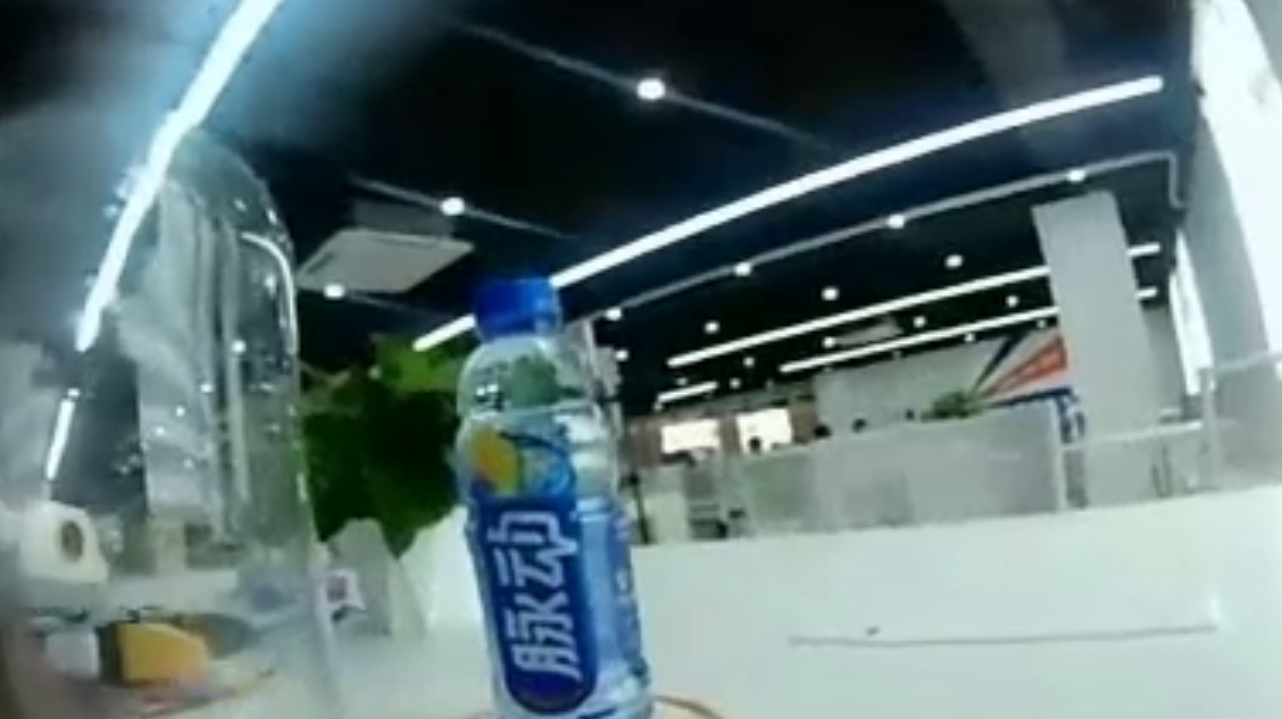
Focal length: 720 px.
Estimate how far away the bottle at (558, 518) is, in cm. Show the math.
Physical size ~ 6.3 cm
Endpoints: (470, 532), (622, 509)
Size in the image = sqrt((622 - 470)**2 + (532 - 509)**2) = 154 px
Distance = focal length * physical size / size in the image = 720 * 6.3 / 154 = 29.5 cm
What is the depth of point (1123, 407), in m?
4.11
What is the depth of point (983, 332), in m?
4.75
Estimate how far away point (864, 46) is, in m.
2.87
